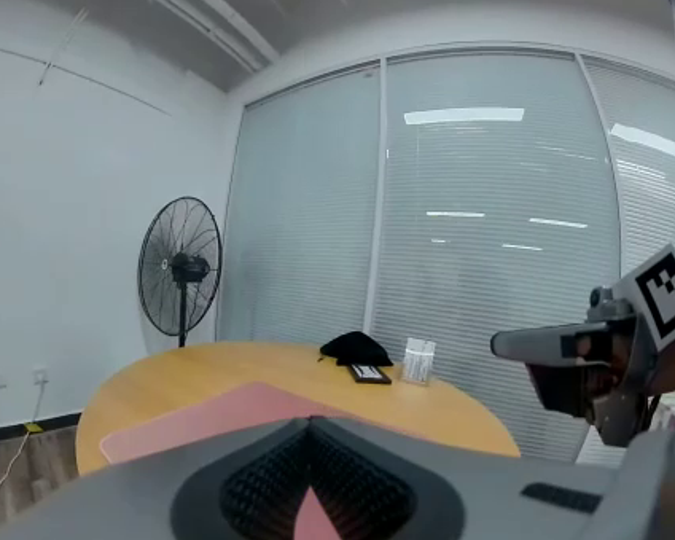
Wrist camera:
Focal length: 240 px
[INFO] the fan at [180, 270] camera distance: 1.120 metres
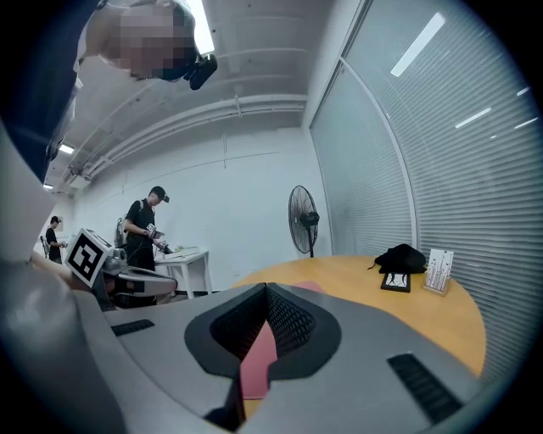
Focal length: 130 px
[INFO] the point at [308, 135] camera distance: 1.637 metres
